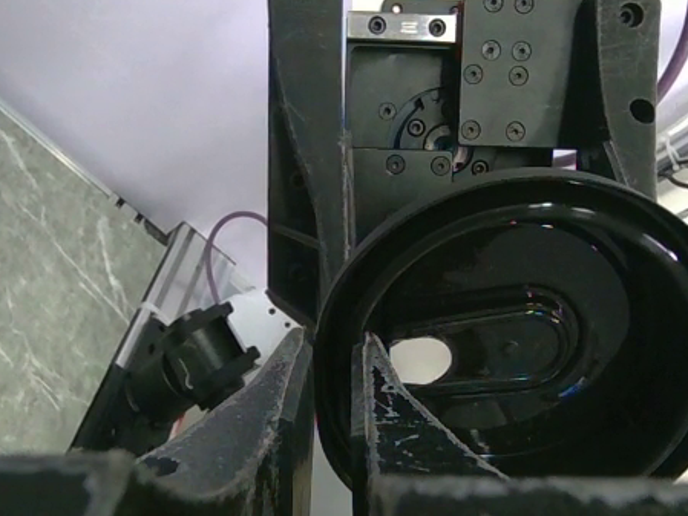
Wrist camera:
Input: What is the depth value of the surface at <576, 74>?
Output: Around 20.3 cm.
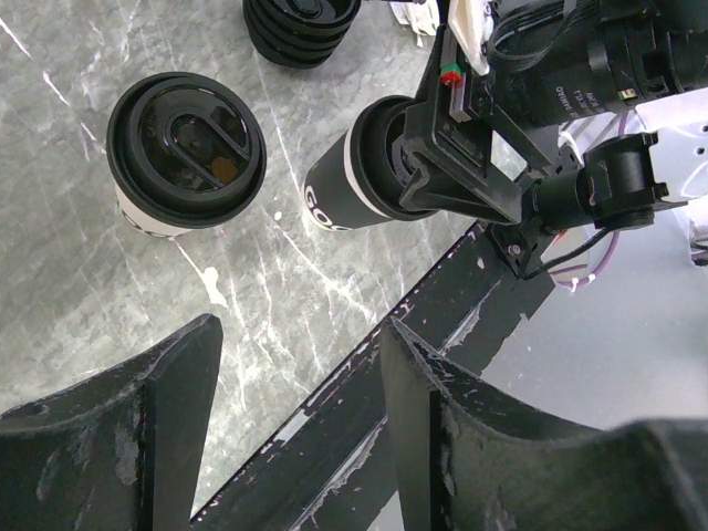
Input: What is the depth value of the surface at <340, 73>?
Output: Around 46.4 cm.
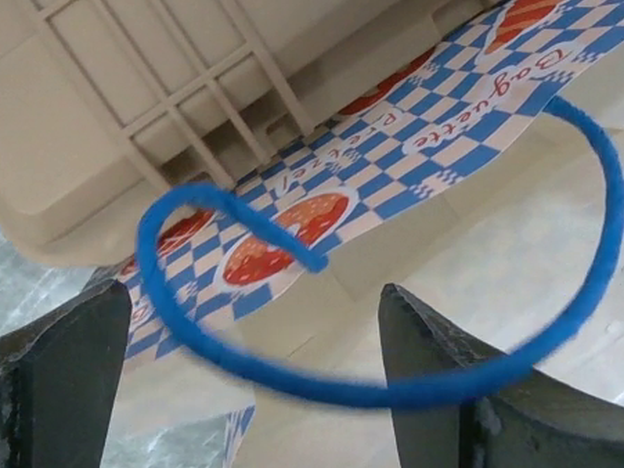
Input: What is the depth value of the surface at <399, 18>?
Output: Around 23.0 cm.
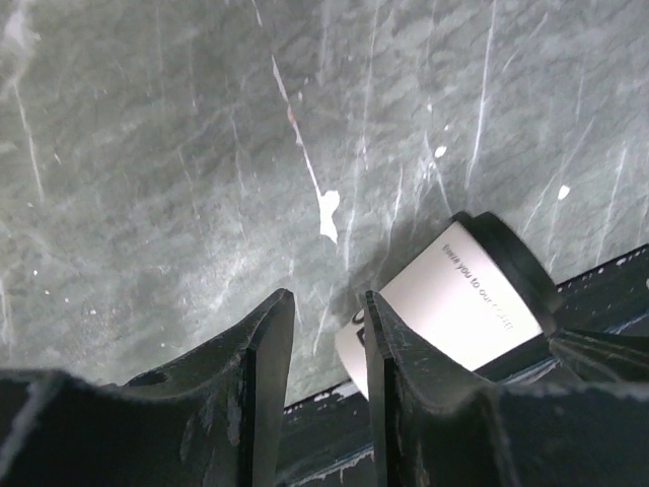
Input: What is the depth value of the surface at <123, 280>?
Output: Around 26.1 cm.
